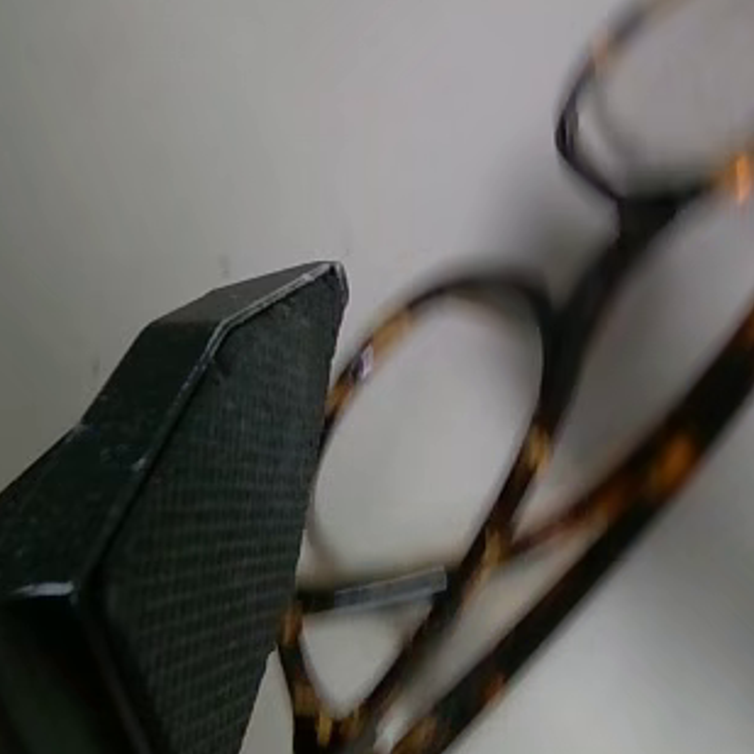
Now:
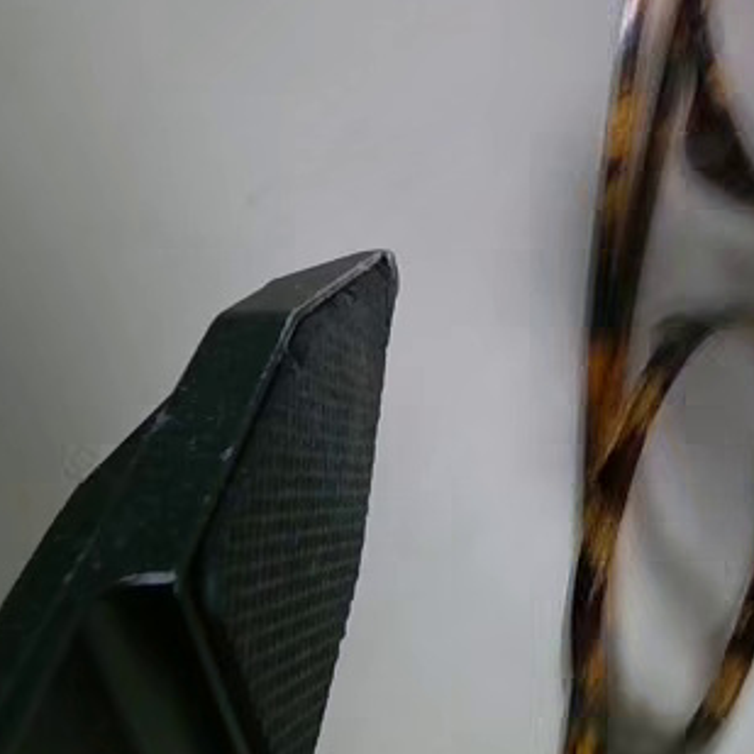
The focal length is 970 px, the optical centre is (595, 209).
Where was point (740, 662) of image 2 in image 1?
out of view
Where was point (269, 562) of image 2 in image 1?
on the gripper
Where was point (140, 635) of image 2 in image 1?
on the gripper
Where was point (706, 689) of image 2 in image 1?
out of view
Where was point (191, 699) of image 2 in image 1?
on the gripper
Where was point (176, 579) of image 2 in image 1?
on the gripper
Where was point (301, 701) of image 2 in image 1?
on the gripper
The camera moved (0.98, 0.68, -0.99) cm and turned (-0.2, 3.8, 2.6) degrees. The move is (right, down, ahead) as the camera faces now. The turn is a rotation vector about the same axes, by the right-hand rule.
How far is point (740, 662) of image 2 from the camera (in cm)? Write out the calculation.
Match in image 1: out of view, so can't triangulate
Depth ≈ 12.0 cm
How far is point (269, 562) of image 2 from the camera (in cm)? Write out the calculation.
Match in image 1: it moves with the camera, so can't triangulate
Depth ≈ 6.6 cm
